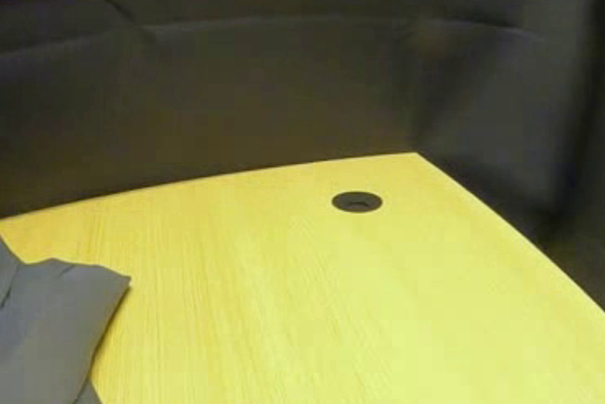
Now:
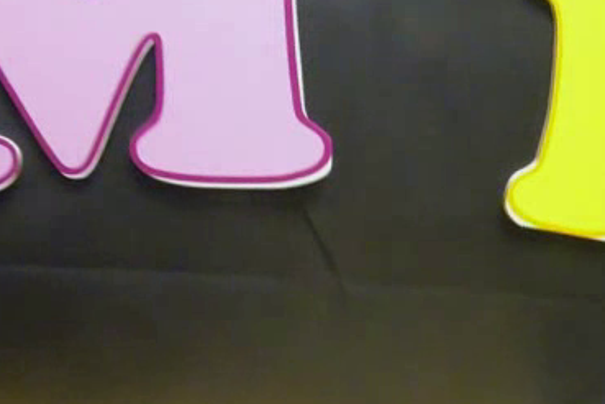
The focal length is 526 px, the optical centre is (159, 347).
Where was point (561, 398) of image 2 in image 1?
[406, 111]
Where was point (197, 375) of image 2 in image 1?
[53, 136]
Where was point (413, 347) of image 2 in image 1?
[226, 74]
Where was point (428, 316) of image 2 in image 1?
[229, 46]
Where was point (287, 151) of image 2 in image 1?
out of view
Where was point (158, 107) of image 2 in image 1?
out of view
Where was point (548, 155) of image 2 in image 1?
out of view
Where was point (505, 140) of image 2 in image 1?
out of view
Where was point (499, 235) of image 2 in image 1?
out of view
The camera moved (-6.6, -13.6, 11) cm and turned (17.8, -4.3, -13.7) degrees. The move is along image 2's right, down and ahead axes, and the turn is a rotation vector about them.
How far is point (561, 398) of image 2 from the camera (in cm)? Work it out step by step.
Match in image 1: (406, 111)
Lens distortion: too large to triangulate
Depth by eye ≈ 45.3 cm
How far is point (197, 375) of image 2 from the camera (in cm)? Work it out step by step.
Match in image 1: (53, 136)
Lens distortion: too large to triangulate
Depth by eye ≈ 49.8 cm
